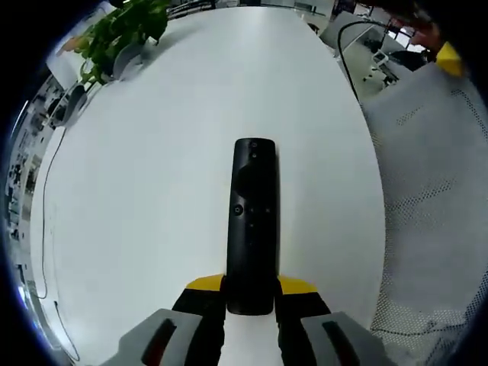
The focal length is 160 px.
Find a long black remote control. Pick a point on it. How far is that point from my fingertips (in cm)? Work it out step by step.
Where the fingertips would meet: at (248, 258), depth ~ 12.4 cm
Long black remote control: at (252, 274), depth ~ 10.3 cm
Forward = object depth - fingertip depth = 10.3 - 12.4 = -2.1 cm
Right of the fingertips ~ 0.3 cm
Down from the fingertips ~ 0.5 cm
Straight-line distance = sqrt(forward**2 + right**2 + down**2) = sqrt((-2.1)**2 + 0.3**2 + 0.5**2) = 2.2 cm
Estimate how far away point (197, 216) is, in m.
0.134
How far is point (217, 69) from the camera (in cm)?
19.2
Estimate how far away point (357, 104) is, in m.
0.174
